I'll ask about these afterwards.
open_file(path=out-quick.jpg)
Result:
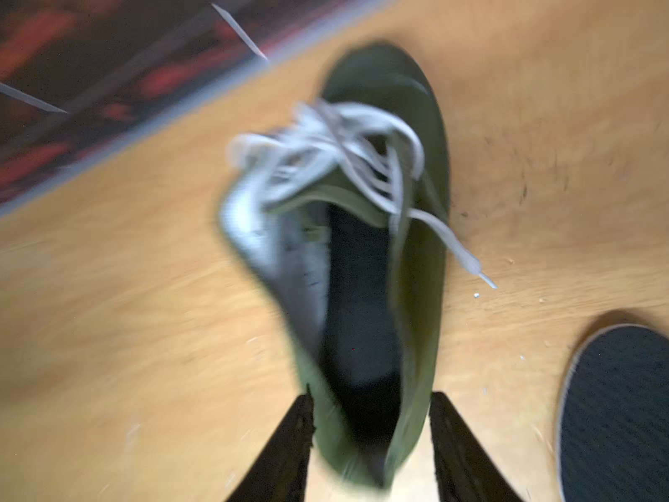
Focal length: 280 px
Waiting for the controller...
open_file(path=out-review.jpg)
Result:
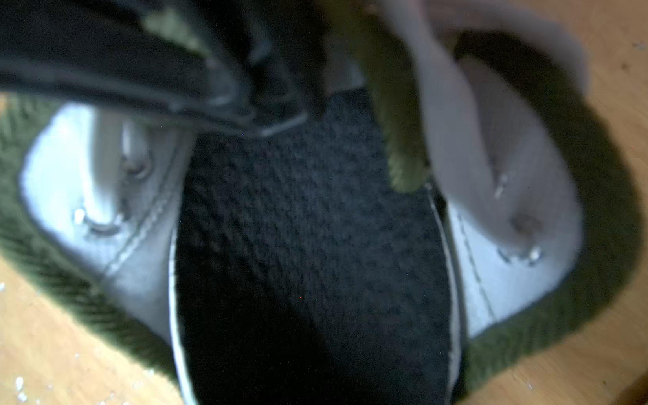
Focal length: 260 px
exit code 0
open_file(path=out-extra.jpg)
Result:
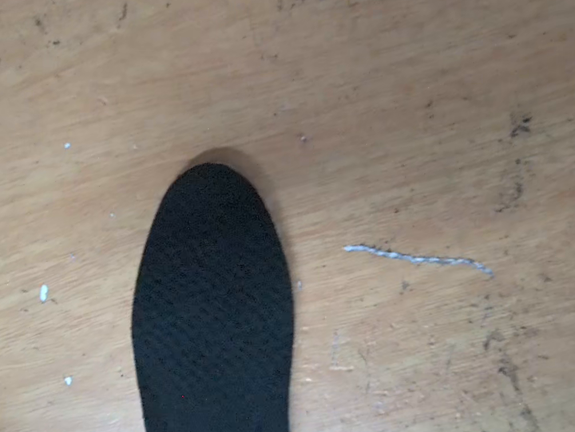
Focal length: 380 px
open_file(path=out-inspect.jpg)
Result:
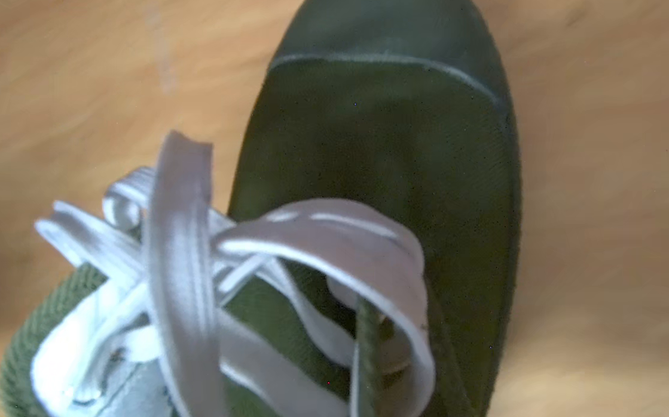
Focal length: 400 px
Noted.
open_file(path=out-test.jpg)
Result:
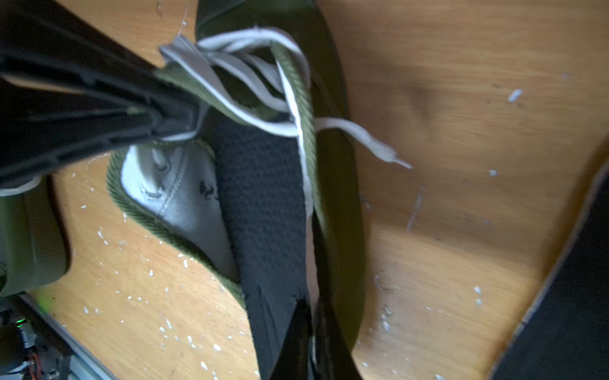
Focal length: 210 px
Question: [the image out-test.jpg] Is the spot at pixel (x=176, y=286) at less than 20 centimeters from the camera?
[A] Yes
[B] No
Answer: B

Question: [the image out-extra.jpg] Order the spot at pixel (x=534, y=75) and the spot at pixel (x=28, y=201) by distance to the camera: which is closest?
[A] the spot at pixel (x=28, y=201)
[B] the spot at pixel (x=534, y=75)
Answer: A

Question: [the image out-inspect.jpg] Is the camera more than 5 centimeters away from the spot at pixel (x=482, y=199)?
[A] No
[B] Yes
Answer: B

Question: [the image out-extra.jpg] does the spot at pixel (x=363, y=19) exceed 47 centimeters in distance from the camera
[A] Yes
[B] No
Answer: B

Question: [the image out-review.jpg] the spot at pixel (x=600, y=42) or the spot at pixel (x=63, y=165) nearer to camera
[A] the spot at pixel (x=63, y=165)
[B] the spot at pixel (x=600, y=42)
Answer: A

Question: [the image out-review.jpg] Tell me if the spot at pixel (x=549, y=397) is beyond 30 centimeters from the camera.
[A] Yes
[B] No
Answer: B

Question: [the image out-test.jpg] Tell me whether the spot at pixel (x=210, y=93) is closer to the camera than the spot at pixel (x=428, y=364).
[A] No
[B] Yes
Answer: B

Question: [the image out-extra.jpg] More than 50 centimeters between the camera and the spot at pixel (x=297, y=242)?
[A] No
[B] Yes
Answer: A

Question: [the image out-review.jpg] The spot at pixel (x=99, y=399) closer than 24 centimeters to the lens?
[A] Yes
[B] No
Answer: A

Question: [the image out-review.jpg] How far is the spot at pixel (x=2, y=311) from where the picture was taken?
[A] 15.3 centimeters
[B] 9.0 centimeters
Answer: A

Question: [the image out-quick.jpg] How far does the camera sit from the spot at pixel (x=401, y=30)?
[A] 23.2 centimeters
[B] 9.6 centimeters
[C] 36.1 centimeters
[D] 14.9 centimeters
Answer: A

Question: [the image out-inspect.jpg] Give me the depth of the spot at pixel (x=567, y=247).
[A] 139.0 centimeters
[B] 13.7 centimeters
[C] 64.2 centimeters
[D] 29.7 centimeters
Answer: B

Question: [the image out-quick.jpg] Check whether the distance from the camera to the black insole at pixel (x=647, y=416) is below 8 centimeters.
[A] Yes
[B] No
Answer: B

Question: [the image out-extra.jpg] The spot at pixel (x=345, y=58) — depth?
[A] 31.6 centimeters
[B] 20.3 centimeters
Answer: B

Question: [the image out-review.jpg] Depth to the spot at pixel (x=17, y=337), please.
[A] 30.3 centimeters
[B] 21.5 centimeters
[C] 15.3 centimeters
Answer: C

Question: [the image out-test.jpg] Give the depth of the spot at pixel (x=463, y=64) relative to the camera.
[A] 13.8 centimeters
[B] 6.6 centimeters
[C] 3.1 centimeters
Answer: A

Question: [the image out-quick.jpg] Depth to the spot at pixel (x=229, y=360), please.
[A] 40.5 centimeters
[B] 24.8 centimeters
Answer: B

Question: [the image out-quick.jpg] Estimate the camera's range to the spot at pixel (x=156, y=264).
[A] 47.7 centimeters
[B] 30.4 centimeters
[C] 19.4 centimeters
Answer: B

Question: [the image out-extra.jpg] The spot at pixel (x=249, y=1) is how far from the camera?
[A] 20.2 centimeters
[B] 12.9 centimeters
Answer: A

